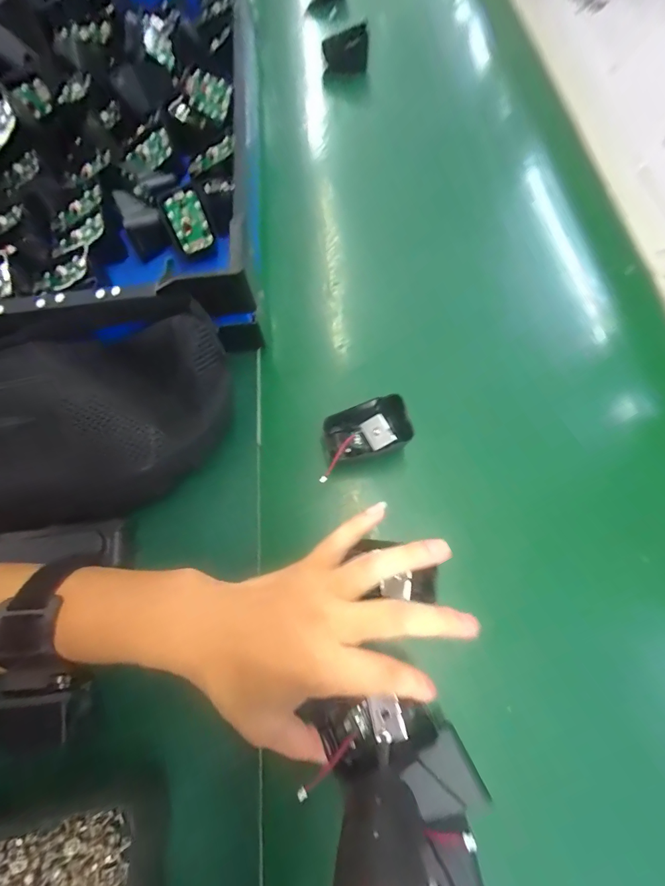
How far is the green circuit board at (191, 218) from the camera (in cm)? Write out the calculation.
Opposite edges: (176, 191), (200, 253)
True size ≈ 6.7 cm
Apparent size = √((200 - 176)² + (253 - 191)²) = 66 px
Focal length ≈ 390 px
Depth = focal length · true size / apparent size = 390 · 6.7 / 66 = 39.6 cm
